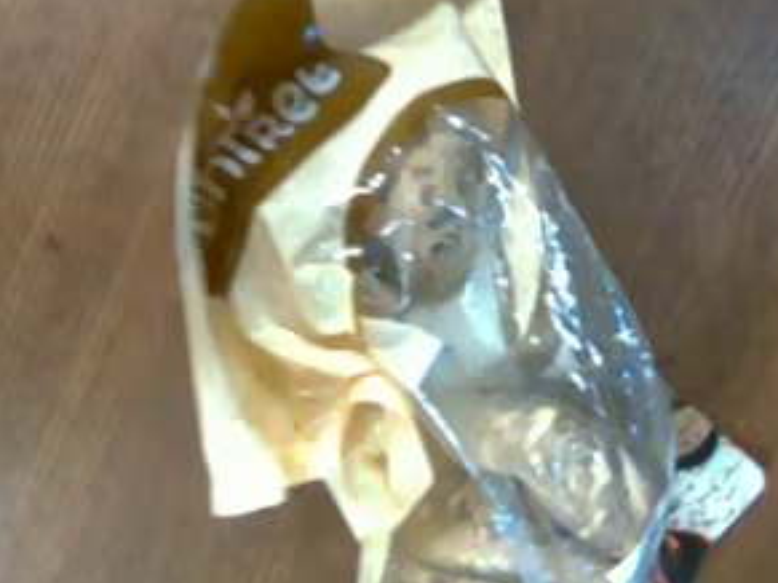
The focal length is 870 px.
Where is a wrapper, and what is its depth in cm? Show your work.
Position in the image: (429, 370)
Edge pixels: (204, 449), (609, 272)
Size in the image = √((609 − 204)² + (449 − 272)²) = 442 px
Physical size ≈ 8.8 cm
Depth = focal length × physical size / size in the image = 870 × 8.8 / 442 = 17.3 cm
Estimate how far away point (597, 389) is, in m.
0.177
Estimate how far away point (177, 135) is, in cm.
20.7
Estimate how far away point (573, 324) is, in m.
0.176
